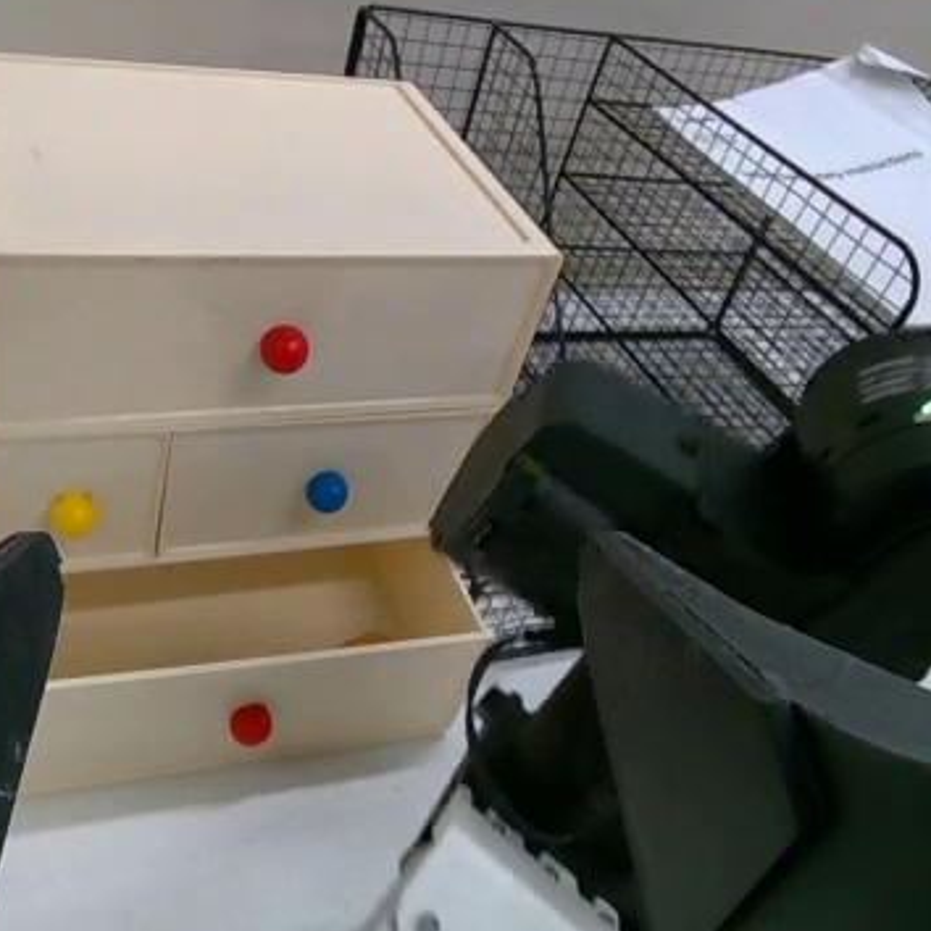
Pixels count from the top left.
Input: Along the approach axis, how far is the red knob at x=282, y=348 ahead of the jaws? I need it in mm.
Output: Roughly 195 millimeters ahead of the tips.
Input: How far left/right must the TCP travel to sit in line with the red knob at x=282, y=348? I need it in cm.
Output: 2.0 centimeters to the left to line up with the red knob at x=282, y=348.
